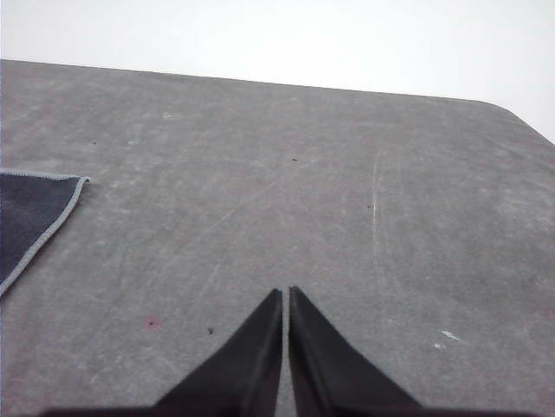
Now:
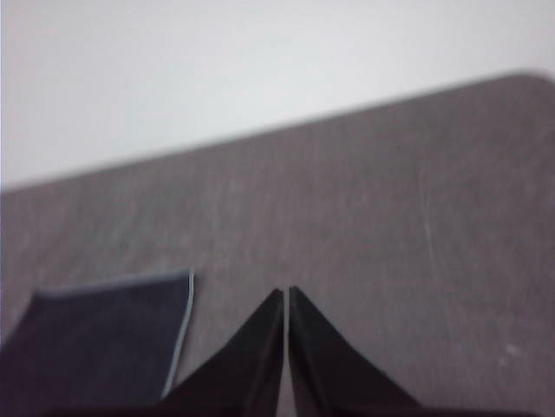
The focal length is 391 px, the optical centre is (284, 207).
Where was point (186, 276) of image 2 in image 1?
[74, 184]
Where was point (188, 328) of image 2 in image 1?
[55, 237]
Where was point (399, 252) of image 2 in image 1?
[340, 216]
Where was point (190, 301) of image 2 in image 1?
[69, 208]
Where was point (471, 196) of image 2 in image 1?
[424, 185]
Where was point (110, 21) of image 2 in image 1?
out of view
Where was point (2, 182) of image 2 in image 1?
out of view
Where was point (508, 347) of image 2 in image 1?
[445, 331]
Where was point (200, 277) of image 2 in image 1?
[93, 189]
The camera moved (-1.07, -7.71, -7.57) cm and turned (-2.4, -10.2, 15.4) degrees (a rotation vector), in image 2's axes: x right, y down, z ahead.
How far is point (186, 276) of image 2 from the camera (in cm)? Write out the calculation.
Same point in image 1: (74, 184)
Lens distortion: small
Without the rotation = (74, 184) rotated by (2.4, 10.2, -15.4) degrees = (155, 214)
Shift in y = 214 - 276 = -62 px
Pixels from centre = 214 - 207 = 7 px
Depth = (focal length × move down - pixels from centre × move ahead) / shift = (391 × (-7.71) - 7 × (-7.57)) / (-62) = (-3014.61 - (-52.99)) / (-62) = -2961.62 / (-62) = 47.8 cm
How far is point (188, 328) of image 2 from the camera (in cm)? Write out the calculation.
Same point in image 1: (55, 237)
Lens distortion: small
Without the rotation = (55, 237) rotated by (2.4, 10.2, -15.4) degrees = (153, 265)
Shift in y = 265 - 328 = -63 px
Pixels from centre = 265 - 207 = 58 px
Depth = (focal length × move down - pixels from centre × move ahead) / shift = (391 × (-7.71) - 58 × (-7.57)) / (-63) = (-3014.61 - (-439.06)) / (-63) = -2575.55 / (-63) = 40.9 cm
